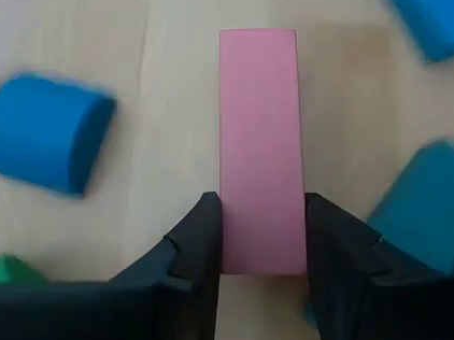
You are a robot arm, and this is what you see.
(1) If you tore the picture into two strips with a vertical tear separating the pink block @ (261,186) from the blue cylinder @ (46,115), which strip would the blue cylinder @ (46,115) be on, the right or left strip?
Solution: Left.
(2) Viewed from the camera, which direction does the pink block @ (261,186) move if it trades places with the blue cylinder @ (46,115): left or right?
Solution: Left.
